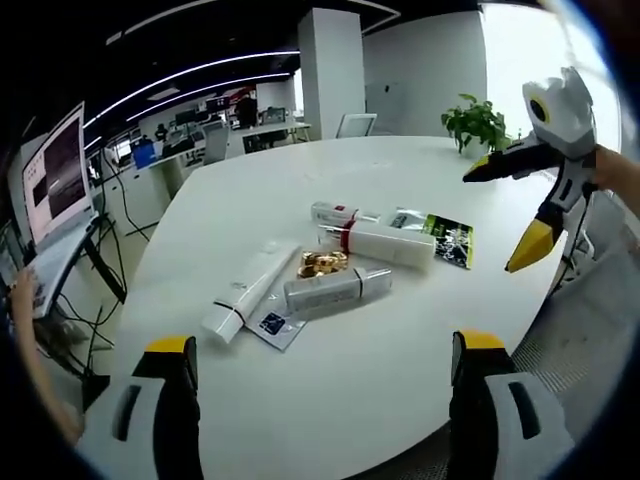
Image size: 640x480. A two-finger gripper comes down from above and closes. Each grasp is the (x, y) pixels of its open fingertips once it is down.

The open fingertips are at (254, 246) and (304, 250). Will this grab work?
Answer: No

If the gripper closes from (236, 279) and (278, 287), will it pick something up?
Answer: Yes

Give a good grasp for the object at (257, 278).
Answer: [[231, 277], [287, 286]]

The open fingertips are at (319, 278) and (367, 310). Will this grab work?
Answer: Yes

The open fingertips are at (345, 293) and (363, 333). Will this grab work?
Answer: No

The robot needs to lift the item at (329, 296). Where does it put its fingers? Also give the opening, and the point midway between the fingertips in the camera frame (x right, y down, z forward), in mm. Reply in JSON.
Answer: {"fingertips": [[335, 270], [354, 320]], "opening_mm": 78, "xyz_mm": [23, 62, 238]}

